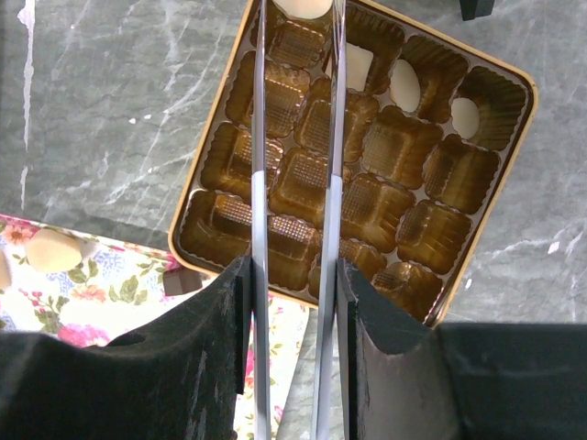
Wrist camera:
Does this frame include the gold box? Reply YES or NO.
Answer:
YES
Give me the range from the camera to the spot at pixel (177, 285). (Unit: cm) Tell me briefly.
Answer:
It's about 27.9 centimetres away.
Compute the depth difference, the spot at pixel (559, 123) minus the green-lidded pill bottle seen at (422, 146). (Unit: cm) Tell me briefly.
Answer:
I can't see the green-lidded pill bottle here.
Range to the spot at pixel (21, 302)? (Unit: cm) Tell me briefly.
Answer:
29.7 centimetres, roughly.
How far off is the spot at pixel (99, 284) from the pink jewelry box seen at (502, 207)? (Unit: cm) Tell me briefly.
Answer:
I can't tell, because I don't see any pink jewelry box.
